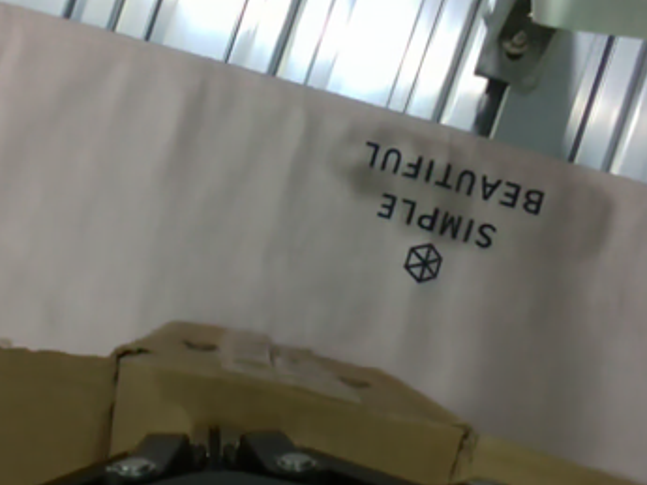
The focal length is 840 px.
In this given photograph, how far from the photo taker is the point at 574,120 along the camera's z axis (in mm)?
405

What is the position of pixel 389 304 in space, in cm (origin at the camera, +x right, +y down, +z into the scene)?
(3.0, 2.8, 39.3)

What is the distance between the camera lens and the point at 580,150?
1.328 feet

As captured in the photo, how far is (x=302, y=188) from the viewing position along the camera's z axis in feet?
1.281

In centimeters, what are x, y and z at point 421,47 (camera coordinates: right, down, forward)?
(4.5, -9.1, 39.9)

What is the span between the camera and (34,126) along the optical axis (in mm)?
381

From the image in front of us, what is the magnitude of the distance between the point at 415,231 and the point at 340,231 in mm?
34

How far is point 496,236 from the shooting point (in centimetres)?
39.6

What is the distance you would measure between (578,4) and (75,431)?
0.552 feet

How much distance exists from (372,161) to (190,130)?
85mm

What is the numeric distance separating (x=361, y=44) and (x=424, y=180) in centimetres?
7.1

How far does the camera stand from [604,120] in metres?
0.406

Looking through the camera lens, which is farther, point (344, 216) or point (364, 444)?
point (344, 216)

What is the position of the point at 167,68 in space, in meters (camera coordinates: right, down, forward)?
(-0.072, -0.081, 0.386)

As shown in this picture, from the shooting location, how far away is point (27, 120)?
38.0 centimetres

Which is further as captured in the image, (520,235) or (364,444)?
(520,235)

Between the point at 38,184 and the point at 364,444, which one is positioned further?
the point at 38,184

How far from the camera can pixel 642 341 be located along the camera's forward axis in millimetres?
401

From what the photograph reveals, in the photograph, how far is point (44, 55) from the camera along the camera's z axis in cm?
38.1

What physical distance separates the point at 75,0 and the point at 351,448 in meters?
0.257
